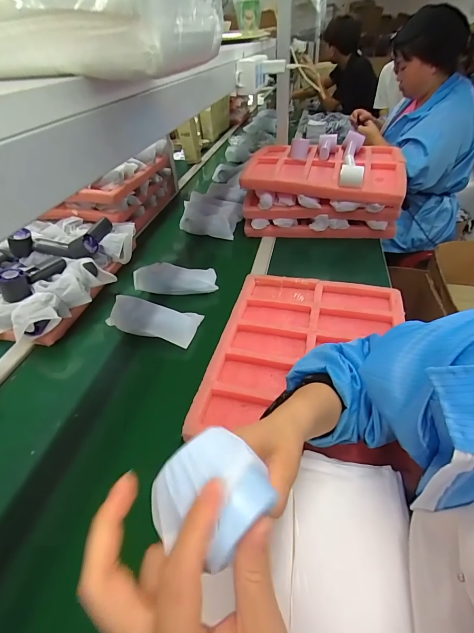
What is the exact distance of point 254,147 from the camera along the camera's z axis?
183.5cm

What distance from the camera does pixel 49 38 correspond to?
0.195m

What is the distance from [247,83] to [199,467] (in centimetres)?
65.4

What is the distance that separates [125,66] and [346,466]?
45.8cm

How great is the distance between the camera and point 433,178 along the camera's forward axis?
1.244 m

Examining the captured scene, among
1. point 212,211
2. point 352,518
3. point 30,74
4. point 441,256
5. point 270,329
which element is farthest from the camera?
point 441,256

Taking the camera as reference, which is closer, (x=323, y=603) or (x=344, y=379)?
(x=323, y=603)

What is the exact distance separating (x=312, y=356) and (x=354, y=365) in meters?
0.056

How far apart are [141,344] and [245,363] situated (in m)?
0.237

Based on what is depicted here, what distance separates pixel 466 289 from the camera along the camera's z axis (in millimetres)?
1435

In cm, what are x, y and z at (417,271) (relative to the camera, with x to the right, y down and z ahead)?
(68.8, -16.9, 126.2)

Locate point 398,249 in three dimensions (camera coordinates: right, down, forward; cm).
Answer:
(68.7, -28.5, 140.8)

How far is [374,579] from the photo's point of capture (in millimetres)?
334

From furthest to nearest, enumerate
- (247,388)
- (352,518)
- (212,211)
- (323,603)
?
(212,211), (247,388), (352,518), (323,603)

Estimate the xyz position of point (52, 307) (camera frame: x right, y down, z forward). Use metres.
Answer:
(-0.388, -0.018, 0.699)

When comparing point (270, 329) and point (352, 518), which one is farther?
point (270, 329)

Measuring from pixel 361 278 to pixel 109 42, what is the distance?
934 millimetres

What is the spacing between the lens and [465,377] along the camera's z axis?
0.263 metres

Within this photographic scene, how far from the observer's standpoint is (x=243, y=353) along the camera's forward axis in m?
0.599

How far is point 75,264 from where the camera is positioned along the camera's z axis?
77.6cm

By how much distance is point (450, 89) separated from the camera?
48.46 inches

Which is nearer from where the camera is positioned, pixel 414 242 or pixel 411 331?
pixel 411 331

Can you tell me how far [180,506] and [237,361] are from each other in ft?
1.429
